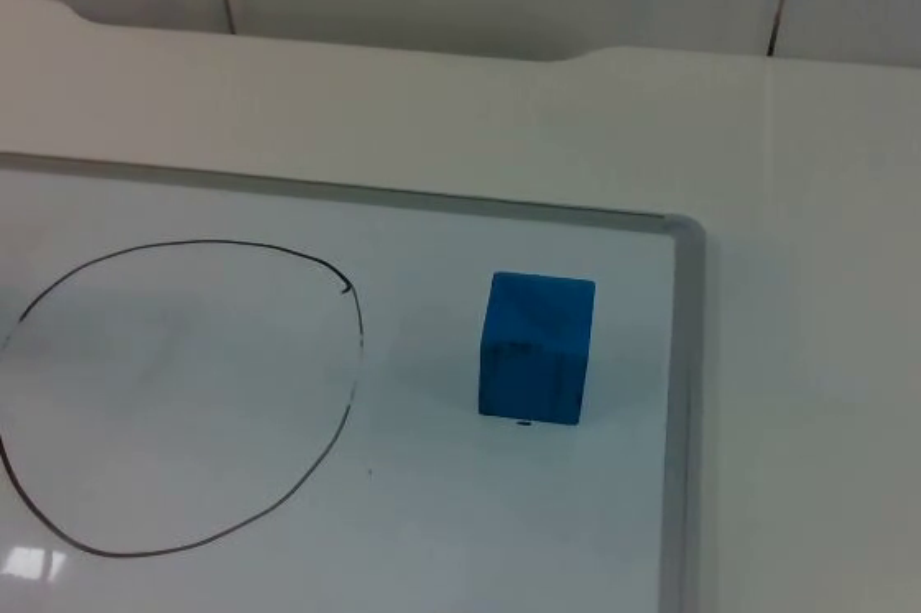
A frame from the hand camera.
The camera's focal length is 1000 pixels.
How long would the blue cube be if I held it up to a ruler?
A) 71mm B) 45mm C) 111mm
A
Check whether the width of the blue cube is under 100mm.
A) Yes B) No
A
